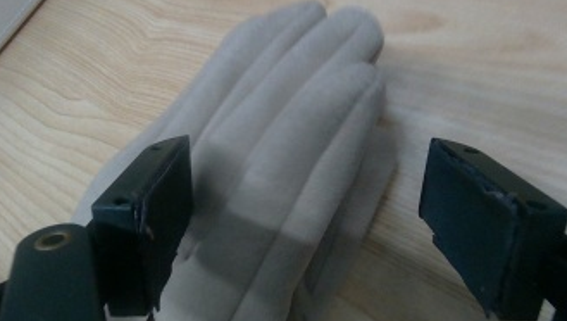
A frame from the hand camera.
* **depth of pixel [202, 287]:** 0.09m.
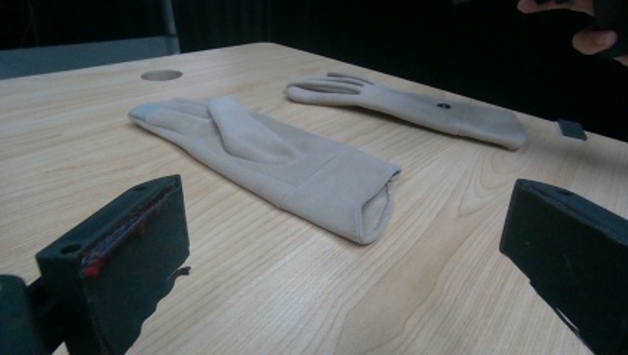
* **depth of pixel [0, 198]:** 0.20m.
